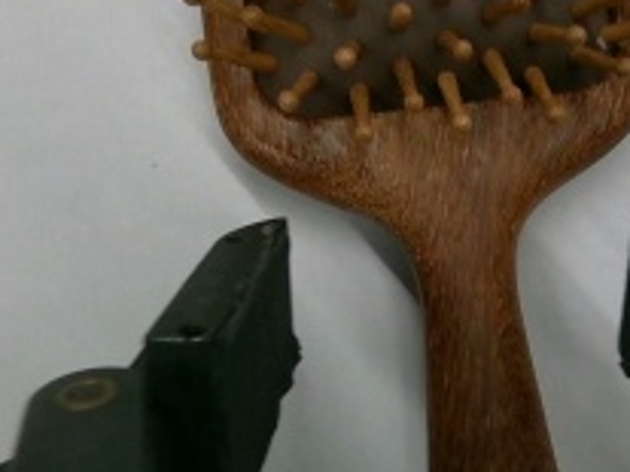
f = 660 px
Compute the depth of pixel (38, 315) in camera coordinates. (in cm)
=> 13.1 centimeters.
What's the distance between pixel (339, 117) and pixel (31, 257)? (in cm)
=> 6.4 centimeters.
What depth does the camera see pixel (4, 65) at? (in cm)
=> 13.9 centimeters.
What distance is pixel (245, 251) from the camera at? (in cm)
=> 8.9 centimeters.
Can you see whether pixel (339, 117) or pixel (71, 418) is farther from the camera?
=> Pixel (339, 117).
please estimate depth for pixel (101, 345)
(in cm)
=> 12.9 centimeters.
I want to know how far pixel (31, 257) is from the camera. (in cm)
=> 13.3 centimeters.
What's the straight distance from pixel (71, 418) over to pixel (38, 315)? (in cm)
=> 7.2 centimeters.
